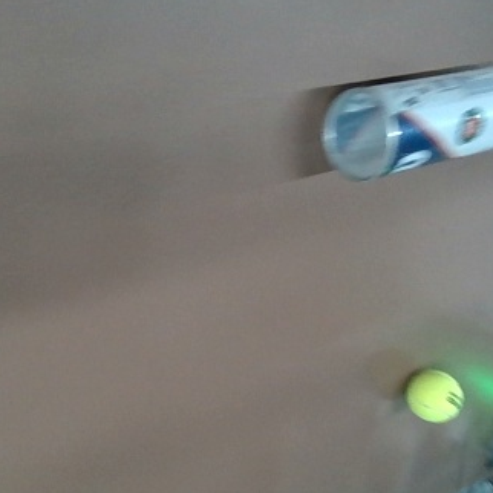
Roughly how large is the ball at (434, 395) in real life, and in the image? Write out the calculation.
Actual size ≈ 6.9 cm
Edge pixels: (406, 395), (463, 395)
Size in the image = 463 - 406 = 57 px
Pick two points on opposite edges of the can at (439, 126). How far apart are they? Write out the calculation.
Actual size ≈ 6.9 cm
Edge pixels: (428, 78), (447, 158)
Size in the image = sqrt((447 - 428)^2 + (158 - 78)^2) = 82 px
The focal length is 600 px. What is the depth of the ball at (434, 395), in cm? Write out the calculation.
Distance = focal length * actual size / size in the image = 600 * 6.9 / 57 = 72.6 cm
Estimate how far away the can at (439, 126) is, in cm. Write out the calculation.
Distance = focal length * actual size / size in the image = 600 * 6.9 / 82 = 50.5 cm
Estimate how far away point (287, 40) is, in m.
0.45
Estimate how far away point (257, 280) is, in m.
0.55
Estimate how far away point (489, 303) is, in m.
0.80
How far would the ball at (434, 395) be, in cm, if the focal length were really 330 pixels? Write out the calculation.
Distance = focal length * actual size / size in the image = 330 * 6.9 / 57 = 39.9 cm
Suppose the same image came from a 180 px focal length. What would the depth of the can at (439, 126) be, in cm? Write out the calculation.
Distance = focal length * actual size / size in the image = 180 * 6.9 / 82 = 15.1 cm
